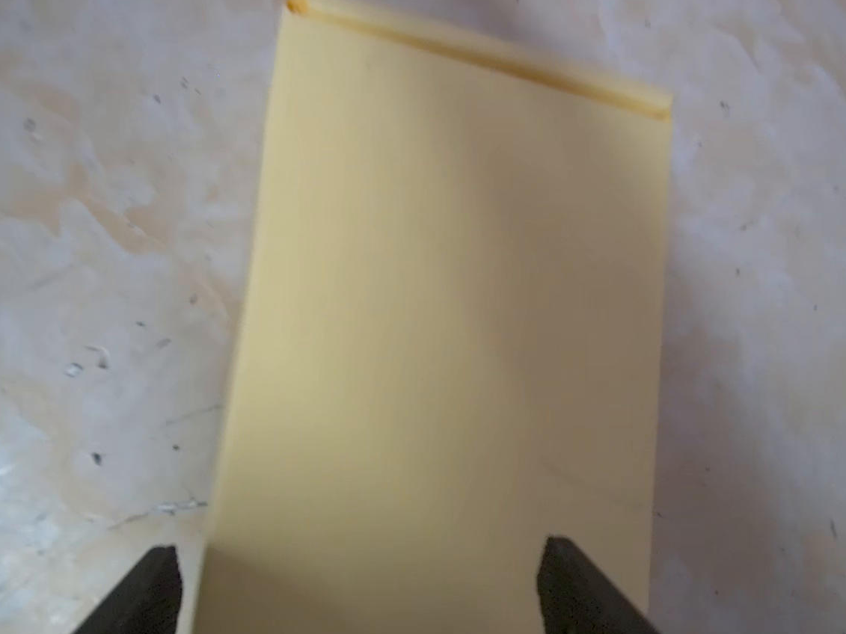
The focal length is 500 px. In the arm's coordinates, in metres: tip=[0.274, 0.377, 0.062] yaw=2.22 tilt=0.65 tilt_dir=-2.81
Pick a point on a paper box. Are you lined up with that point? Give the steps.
Paper box: at (443, 359)
Spot straight below the gripper: (340, 562)
Offset right in the image ≈ 0.023 m
Offset up in the image ≈ 0.038 m
Image right, in the arm's axes = (cos(yaw), sin(yaw)) = (cos(2.22), sin(2.22)) = (-0.605, 0.797)
Image up, in the arm's axes = (-sin(yaw), cos(yaw)) = (-0.797, -0.605)
Move = offset right × image right + offset up × image up = 0.023 × (-0.605, 0.797) + 0.038 × (-0.797, -0.605) = (-0.044, -0.005) m
Goal = tip + move = (0.274, 0.377) + (-0.044, -0.005) = (0.230, 0.372) m
Length of the move = √((-0.044)² + (-0.005)²) = 0.044 m
Lined up (within 0.02 m)? 0.044 ≥ 0.02, so no
